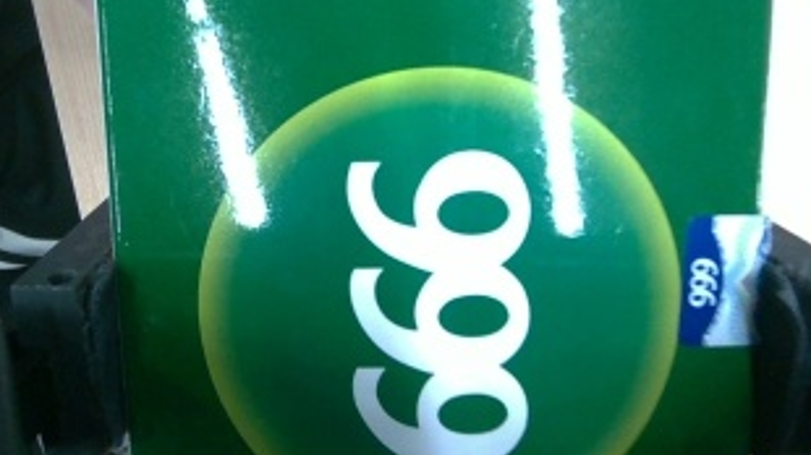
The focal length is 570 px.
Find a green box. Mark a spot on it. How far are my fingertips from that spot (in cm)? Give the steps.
Where the fingertips would meet: at (405, 197), depth ≈ 11.2 cm
Green box: at (435, 105), depth ≈ 6.5 cm
Forward = object depth − fingertip depth = 6.5 − 11.2 = -4.7 cm
Right of the fingertips ≈ 0.0 cm
Down from the fingertips ≈ -1.3 cm
Straight-line distance = √(forward² + right² + down²) = √((-4.7)² + 0.0² + (-1.3)²) = 4.9 cm
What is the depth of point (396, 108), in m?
0.07
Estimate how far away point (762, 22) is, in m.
0.06
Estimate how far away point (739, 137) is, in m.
0.07
